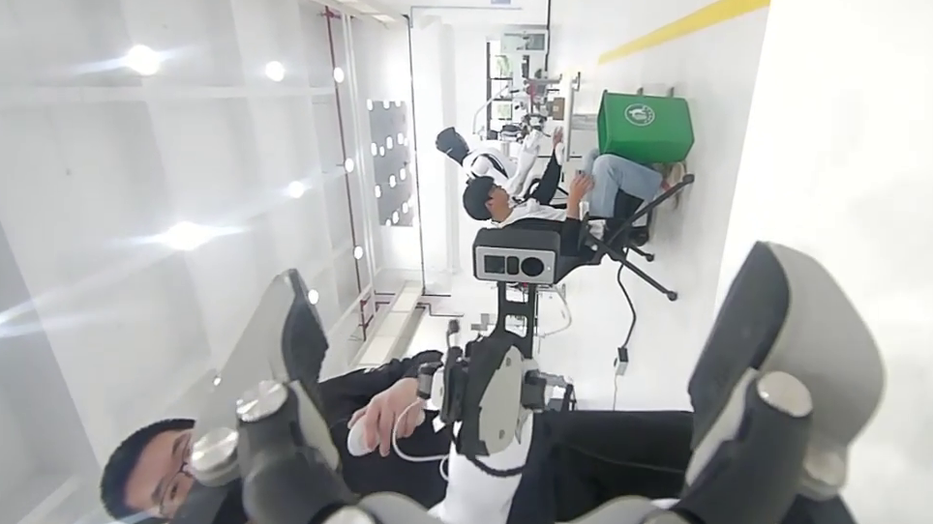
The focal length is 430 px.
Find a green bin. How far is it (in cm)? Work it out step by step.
Location: (641, 127)
Opposite edges: (597, 125), (692, 133)
Size in pixels = √((692 - 597)² + (133 - 125)²) = 95 px
Real size ≈ 49.2 cm
Depth = focal length · real size / size in pixels = 430 · 49.2 / 95 = 222.7 cm
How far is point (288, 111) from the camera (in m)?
6.001
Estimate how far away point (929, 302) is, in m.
0.245
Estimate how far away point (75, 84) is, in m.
3.585
